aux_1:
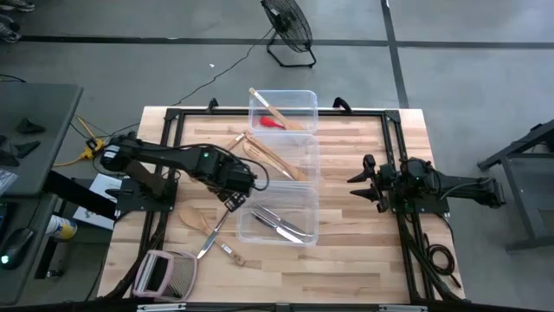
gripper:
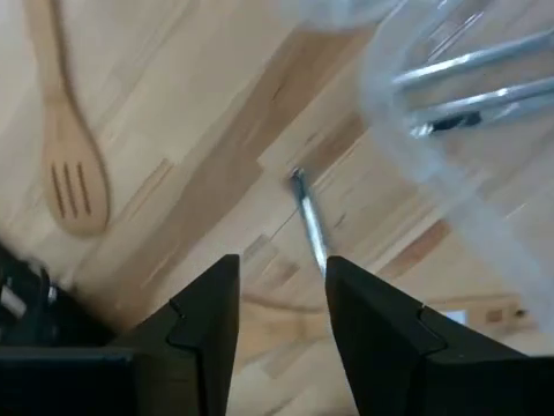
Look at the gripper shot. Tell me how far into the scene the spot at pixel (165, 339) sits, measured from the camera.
5.9 centimeters

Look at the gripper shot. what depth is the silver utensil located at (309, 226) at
31.2 centimeters

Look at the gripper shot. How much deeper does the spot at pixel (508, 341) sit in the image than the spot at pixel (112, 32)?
4.3 centimeters

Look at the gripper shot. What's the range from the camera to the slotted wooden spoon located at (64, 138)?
30.8 centimeters

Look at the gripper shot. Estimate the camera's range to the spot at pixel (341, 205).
30.7 centimeters

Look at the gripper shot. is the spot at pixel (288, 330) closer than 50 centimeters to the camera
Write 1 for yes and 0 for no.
1

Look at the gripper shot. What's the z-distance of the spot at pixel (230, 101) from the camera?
29.7 centimeters

